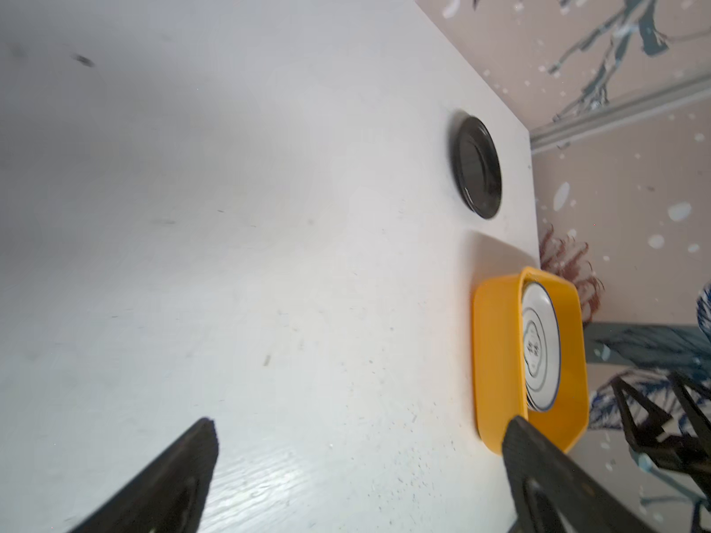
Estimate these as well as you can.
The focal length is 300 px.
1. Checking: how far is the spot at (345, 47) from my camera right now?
roughly 299 mm
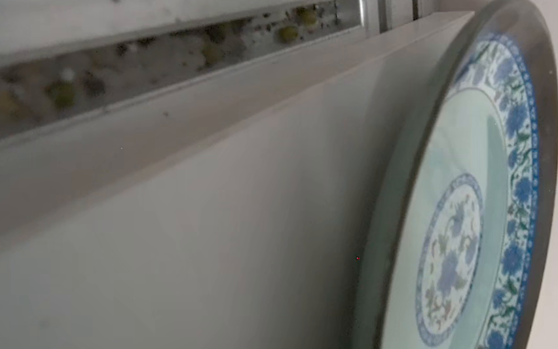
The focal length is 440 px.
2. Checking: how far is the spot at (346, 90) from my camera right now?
roughly 92 mm
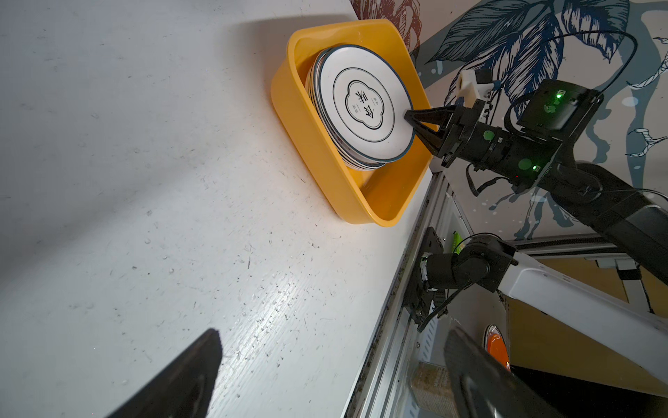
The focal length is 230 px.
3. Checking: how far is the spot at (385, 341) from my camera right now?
roughly 361 mm
